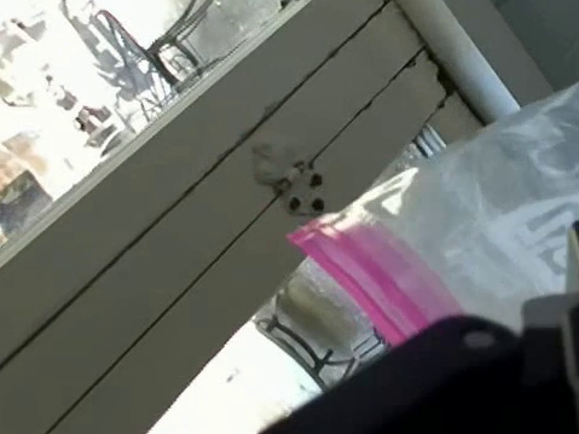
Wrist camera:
Input: I'd like to know the distance between pixel [232, 116] and pixel [85, 133]. [cm]
Output: 10 centimeters
Input: Estimate how far from the lens pixel [482, 104] is. [cm]
Output: 74 centimeters
Input: Measure how far pixel [52, 393] and pixel [382, 383] are from each other. [cm]
Output: 50 centimeters
Input: What's the camera's distance to pixel [232, 116], in cm?
Output: 66 centimeters
Input: how far is it pixel [169, 330] to pixel [362, 27]
[cm]
Output: 28 centimeters
Input: Depth reading at pixel [85, 133], in cm?
Output: 66 centimeters
Input: What's the distance from my viewpoint to pixel [382, 383], in cm?
Output: 11 centimeters
Input: Is pixel [362, 27] nearer the camera than pixel [52, 393] is? Answer yes or no.
Output: No
